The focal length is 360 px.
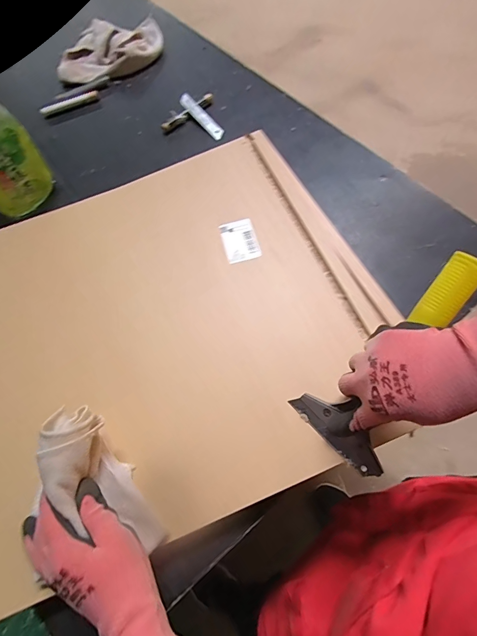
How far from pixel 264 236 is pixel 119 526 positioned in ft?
1.133

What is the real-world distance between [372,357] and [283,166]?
0.337 metres

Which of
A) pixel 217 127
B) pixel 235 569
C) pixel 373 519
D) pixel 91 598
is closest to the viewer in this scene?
pixel 91 598

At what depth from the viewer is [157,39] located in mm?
684

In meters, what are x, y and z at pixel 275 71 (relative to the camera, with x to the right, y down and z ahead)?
(0.178, -1.201, 1.761)

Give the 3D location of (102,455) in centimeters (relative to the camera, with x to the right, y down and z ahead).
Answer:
(-12.8, 12.9, 34.0)

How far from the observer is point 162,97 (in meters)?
0.636

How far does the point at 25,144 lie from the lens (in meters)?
0.491

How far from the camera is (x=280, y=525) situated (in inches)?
39.81

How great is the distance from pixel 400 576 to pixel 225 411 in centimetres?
24.5

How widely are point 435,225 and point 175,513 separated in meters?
0.486

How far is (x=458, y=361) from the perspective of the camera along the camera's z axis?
0.820ft

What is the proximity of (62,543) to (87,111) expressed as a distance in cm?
66.0

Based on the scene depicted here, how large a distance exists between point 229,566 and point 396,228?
3.152 ft

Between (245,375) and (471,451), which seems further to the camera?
(471,451)

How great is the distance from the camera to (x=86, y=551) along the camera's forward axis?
283 millimetres

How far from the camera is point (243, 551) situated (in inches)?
39.05

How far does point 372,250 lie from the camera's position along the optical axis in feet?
1.605

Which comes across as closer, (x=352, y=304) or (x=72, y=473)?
(x=72, y=473)

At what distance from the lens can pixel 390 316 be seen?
0.423 meters

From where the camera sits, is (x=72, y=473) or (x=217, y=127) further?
(x=217, y=127)

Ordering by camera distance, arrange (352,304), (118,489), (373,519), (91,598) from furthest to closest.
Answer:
(373,519), (352,304), (118,489), (91,598)

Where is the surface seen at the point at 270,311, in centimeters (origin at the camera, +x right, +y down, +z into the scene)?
(3.8, -0.8, 43.7)
